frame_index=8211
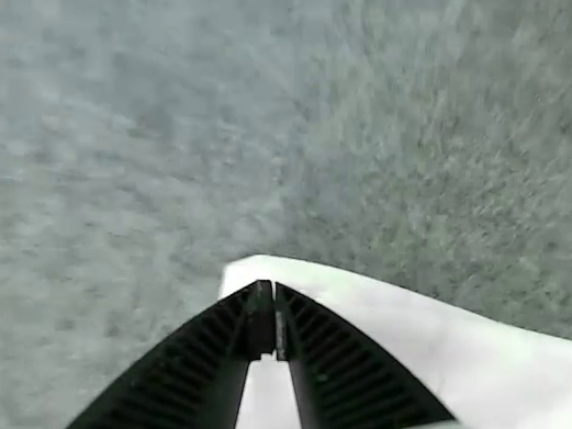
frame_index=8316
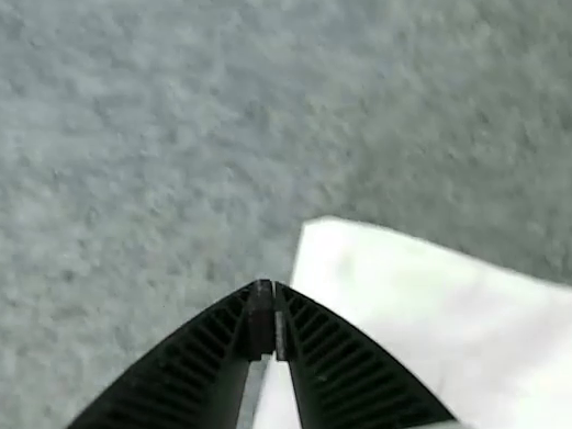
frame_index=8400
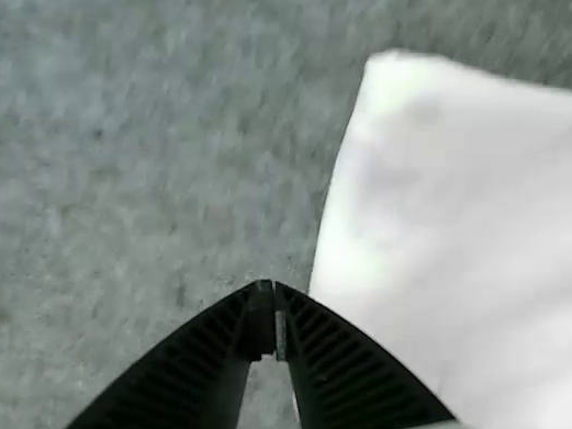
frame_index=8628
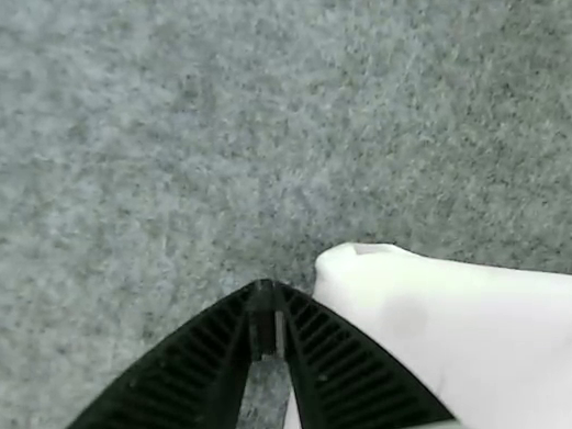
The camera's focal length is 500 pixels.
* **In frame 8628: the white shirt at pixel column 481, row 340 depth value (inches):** 5.0
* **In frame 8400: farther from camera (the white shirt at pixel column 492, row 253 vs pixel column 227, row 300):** white shirt at pixel column 492, row 253
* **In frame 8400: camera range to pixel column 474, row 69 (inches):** 6.5
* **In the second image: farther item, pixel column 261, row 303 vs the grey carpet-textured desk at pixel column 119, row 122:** grey carpet-textured desk at pixel column 119, row 122
